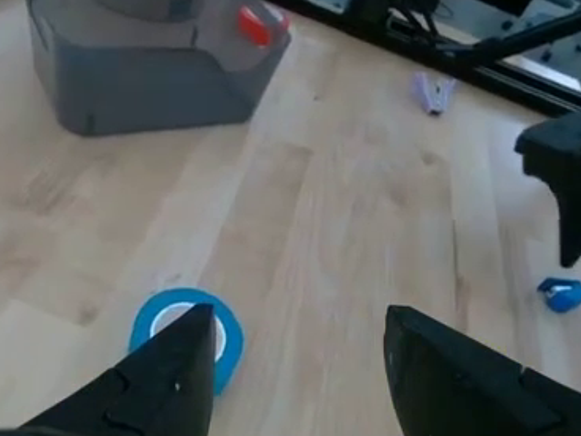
The blue tape roll at (231,340) nearer to the lens than the spot at pixel (441,400)? (yes/no)
no
The spot at pixel (0,291) nearer to the lens than the spot at pixel (139,59)? (yes/no)
yes
The spot at pixel (81,19) nearer to the lens than the spot at pixel (243,326)? (yes/no)
no
